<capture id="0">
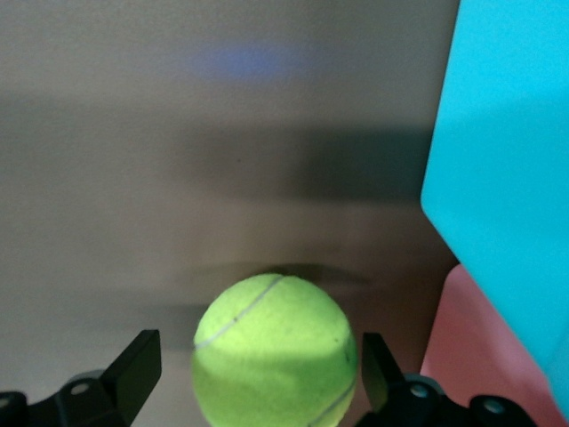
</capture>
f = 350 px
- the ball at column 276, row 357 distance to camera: 4.7 inches
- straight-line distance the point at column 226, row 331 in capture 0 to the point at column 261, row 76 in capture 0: 3.7 inches
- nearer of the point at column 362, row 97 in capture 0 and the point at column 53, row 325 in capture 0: The point at column 362, row 97 in capture 0
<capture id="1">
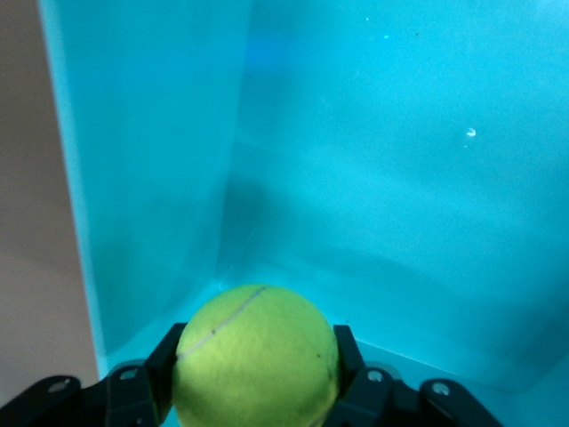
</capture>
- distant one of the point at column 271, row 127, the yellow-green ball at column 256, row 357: The point at column 271, row 127
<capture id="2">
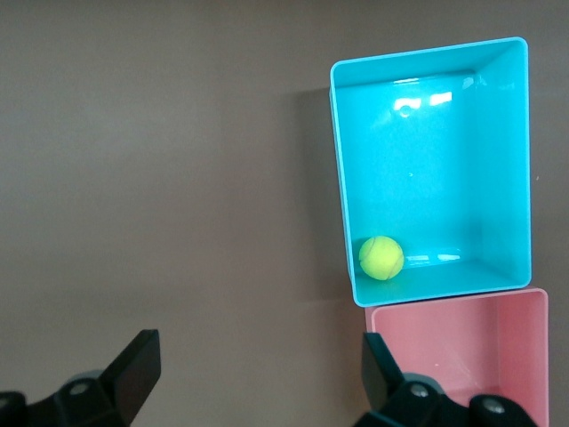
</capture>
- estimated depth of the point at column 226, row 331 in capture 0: 5.0 inches
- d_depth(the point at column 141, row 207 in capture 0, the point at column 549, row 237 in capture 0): 2.6 inches
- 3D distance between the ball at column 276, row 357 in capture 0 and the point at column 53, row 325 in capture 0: 4.5 inches
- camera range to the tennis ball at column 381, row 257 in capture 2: 19.6 inches
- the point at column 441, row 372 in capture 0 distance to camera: 6.4 inches
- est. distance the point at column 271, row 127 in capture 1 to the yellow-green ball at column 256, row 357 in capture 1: 4.4 inches
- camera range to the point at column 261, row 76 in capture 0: 4.9 inches
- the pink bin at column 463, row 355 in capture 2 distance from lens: 22.6 inches
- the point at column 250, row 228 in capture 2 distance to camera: 21.7 inches
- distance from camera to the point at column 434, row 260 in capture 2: 21.8 inches
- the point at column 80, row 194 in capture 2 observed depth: 21.5 inches
